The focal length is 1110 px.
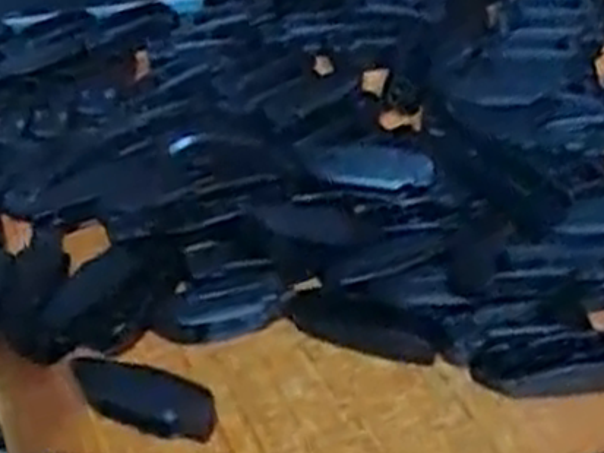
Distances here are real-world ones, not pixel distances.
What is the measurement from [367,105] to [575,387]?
176 millimetres

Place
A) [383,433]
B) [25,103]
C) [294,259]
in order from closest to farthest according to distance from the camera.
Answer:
[383,433]
[294,259]
[25,103]

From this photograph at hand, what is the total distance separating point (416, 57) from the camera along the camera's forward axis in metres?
0.547

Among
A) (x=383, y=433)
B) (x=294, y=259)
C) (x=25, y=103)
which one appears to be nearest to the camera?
(x=383, y=433)

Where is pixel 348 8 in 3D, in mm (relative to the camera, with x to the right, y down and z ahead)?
(24, -113, 568)

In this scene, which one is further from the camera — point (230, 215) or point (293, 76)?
point (293, 76)

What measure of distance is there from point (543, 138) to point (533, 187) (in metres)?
0.029

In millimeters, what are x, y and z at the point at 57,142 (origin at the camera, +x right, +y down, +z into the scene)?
(-111, -38, 499)

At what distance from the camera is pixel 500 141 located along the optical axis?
480mm

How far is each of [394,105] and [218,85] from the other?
0.085 m

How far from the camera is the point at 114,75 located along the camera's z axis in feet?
1.749

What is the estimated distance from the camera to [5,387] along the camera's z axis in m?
0.425

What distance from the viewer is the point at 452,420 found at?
40.7 cm

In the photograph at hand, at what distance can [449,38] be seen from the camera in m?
0.552

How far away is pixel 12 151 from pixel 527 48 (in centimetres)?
25.1

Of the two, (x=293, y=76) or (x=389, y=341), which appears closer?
(x=389, y=341)

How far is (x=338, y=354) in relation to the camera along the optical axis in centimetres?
42.5

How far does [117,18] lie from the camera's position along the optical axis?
0.568m

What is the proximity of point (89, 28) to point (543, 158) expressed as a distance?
242 mm

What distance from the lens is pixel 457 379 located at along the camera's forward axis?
1.372ft

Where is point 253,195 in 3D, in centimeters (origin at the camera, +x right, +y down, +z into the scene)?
(-2.0, -1.3, 45.7)

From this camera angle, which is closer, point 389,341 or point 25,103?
point 389,341

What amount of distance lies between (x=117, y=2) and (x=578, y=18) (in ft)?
0.787
